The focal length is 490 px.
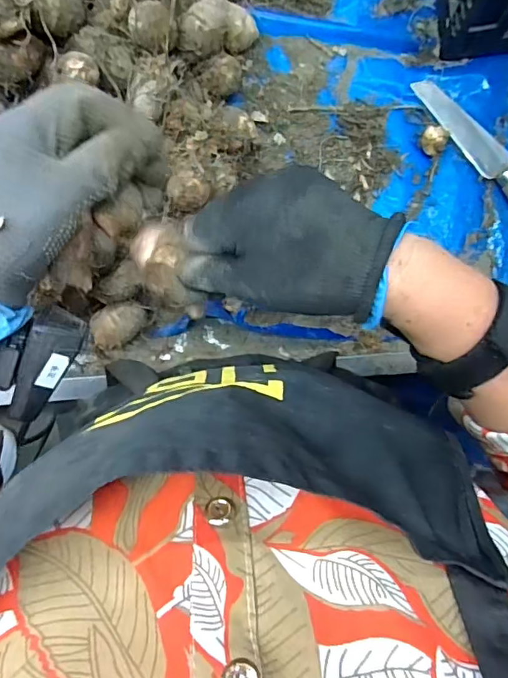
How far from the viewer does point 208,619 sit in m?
0.166

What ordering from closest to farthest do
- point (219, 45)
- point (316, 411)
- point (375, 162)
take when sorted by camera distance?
point (316, 411) < point (219, 45) < point (375, 162)

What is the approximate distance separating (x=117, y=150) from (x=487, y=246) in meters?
0.364

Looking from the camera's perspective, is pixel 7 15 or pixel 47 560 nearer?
pixel 47 560

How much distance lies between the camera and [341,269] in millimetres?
241

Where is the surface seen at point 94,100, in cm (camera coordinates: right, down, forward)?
(-8.3, -12.4, 25.6)

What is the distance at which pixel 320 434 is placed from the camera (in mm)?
220

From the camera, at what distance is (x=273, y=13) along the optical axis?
0.439 metres

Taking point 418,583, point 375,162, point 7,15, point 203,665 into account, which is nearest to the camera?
point 203,665

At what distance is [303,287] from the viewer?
0.249 metres

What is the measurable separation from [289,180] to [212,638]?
0.201 meters

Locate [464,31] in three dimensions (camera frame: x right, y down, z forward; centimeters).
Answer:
(17.1, -25.0, 40.1)

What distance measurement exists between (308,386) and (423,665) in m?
0.134

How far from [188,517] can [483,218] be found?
40.7 cm

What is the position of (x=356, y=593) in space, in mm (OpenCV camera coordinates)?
(35, 87, 169)

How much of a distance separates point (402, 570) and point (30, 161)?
244 mm

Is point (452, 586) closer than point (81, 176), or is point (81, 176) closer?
point (452, 586)

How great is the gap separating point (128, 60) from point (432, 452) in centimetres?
34.9

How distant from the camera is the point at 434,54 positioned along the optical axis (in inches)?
17.57

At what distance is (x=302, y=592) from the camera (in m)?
0.173

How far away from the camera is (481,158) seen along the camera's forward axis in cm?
45.1

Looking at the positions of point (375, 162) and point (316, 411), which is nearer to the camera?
point (316, 411)

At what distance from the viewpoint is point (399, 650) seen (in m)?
0.153
